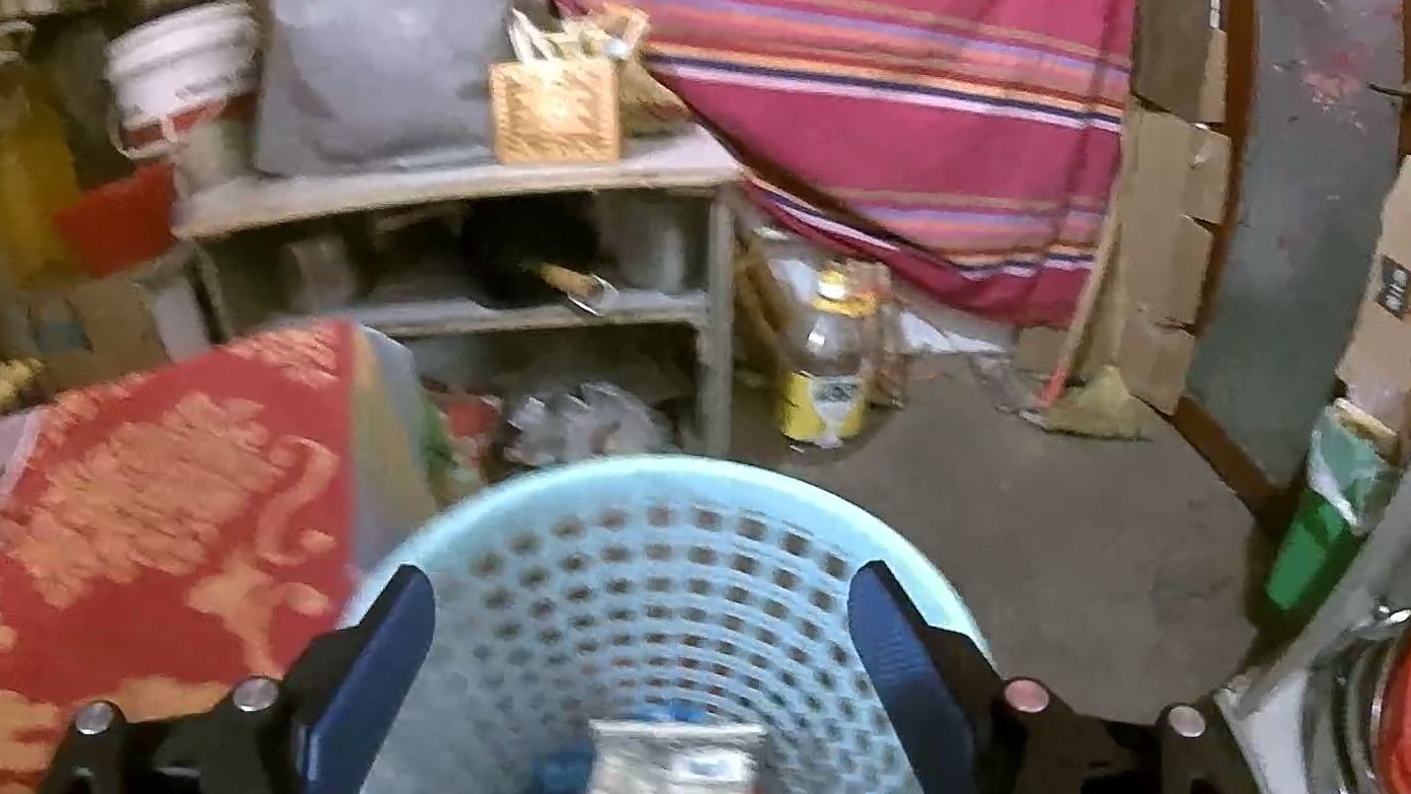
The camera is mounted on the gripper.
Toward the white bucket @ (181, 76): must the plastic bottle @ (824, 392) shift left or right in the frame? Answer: left
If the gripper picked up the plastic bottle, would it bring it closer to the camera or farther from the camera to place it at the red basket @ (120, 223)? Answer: closer
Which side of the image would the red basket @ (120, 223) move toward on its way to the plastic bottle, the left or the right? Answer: right
